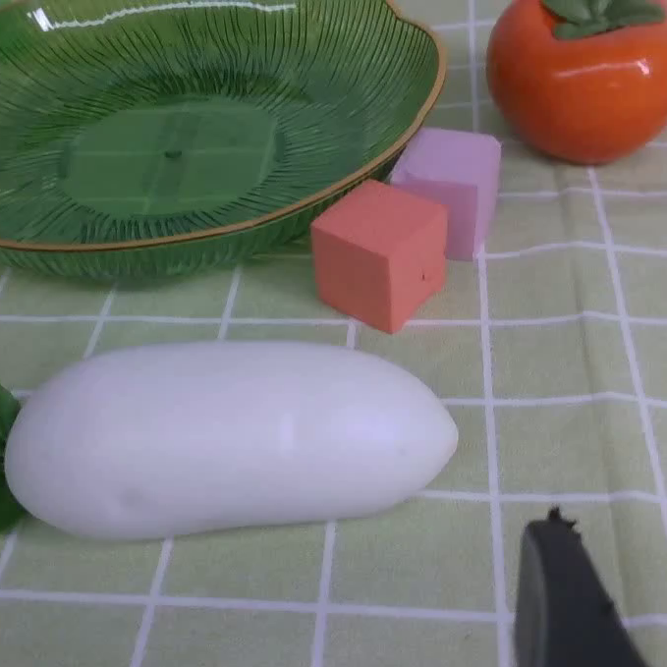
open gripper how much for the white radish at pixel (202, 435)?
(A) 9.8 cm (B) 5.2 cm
B
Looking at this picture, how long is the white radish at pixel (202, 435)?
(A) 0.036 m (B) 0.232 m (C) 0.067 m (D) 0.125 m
D
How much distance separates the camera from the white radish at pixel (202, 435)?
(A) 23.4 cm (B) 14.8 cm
A
